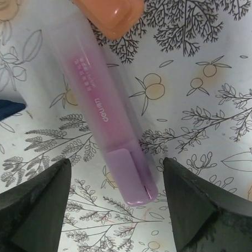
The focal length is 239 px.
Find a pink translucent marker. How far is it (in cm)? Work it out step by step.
Location: (102, 104)
Edges: (65, 25), (147, 203)
Apparent size = sqrt((147 - 65)^2 + (203 - 25)^2) = 196 px
True size ≈ 11.2 cm
Distance from the camera = focal length * true size / apparent size = 239 * 11.2 / 196 = 13.7 cm
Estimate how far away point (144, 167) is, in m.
0.144
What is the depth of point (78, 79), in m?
0.124
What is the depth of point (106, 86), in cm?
12.6
